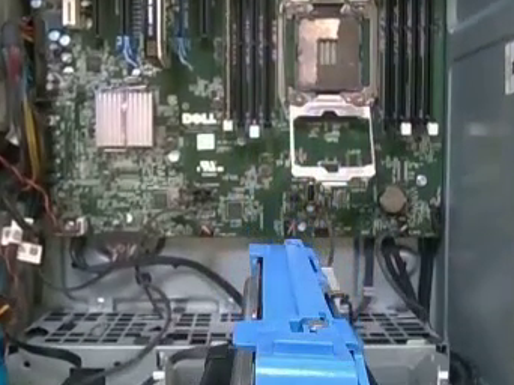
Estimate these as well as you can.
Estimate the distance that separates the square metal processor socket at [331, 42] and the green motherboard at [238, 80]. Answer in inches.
approx. 3.1 in
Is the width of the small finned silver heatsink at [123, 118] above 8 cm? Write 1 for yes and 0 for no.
0
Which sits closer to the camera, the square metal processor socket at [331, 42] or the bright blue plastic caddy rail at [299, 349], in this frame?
the bright blue plastic caddy rail
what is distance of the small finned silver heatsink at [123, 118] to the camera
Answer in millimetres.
approx. 453 mm
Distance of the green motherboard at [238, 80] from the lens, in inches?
approx. 18.0 in
